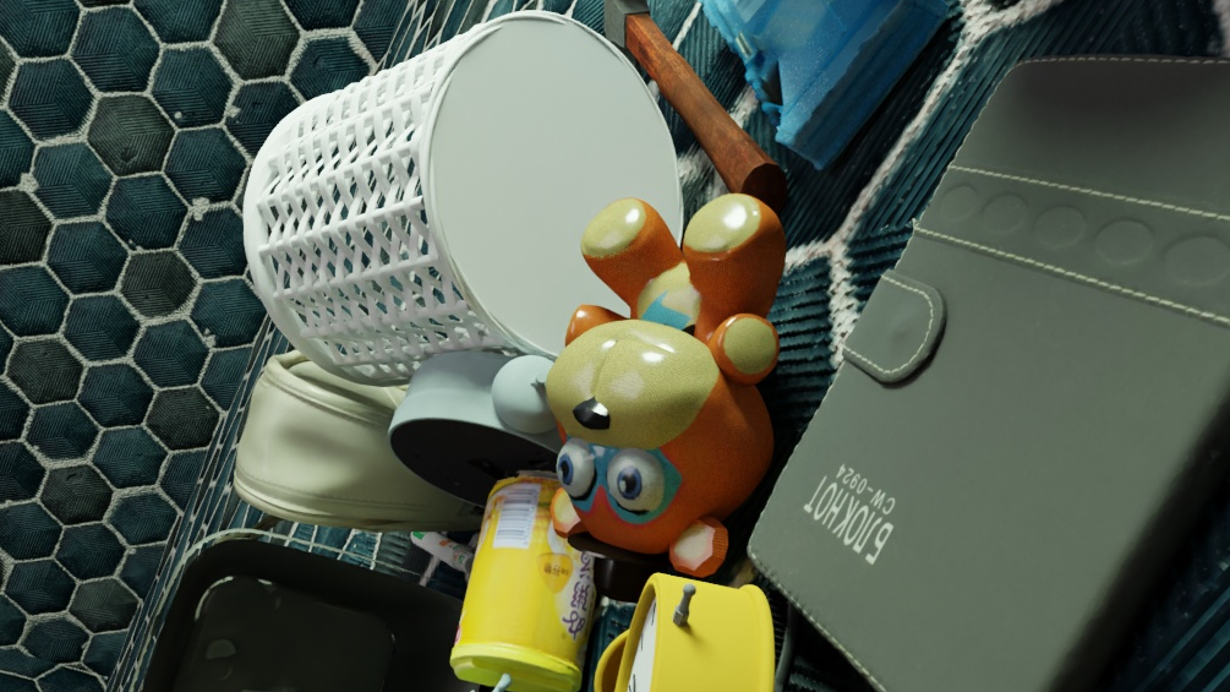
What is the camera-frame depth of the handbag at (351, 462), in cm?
77.3
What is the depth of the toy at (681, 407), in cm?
48.8
